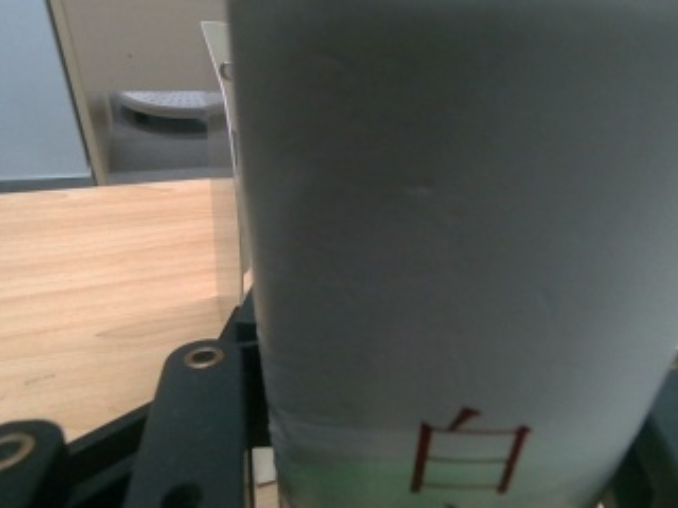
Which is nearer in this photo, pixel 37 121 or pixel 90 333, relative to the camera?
pixel 90 333

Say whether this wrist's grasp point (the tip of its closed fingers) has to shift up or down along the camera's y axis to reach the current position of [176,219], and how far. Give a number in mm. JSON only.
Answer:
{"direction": "up", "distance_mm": 36}

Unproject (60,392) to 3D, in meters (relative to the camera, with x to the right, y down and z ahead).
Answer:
(-0.148, 0.074, 0.248)

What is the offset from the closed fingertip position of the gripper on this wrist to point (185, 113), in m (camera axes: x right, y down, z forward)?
(-0.590, -0.540, 1.635)

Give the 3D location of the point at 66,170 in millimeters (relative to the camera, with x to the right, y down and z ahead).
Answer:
(-796, -246, 1364)

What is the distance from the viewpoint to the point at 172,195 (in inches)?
16.20

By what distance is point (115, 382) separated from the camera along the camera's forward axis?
257mm

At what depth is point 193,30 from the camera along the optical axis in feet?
4.20

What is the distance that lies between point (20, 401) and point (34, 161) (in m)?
1.32

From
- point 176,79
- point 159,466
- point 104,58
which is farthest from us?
point 176,79

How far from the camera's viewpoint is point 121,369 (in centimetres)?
26.4

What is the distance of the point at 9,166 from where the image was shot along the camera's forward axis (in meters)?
1.29

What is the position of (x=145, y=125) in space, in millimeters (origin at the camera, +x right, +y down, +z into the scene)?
(-742, -493, 1782)

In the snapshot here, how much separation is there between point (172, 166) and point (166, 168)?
0.02 metres

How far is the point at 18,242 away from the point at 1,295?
57 millimetres

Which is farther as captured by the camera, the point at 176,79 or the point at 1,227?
the point at 176,79

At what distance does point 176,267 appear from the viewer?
0.34 m

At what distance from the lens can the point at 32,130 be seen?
1.27 metres

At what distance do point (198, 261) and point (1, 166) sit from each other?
1275mm

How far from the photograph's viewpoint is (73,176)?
4.514 ft

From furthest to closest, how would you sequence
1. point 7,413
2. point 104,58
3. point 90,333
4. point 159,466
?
point 104,58 > point 90,333 > point 7,413 > point 159,466

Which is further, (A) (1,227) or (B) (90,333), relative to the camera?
(A) (1,227)

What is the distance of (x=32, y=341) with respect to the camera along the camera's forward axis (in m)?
0.27

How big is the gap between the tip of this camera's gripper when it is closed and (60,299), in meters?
0.27

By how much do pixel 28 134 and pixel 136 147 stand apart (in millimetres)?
395

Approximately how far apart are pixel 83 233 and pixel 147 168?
4.207ft

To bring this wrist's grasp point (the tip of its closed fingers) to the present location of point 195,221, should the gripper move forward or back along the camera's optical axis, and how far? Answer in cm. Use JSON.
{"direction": "forward", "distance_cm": 27.2}
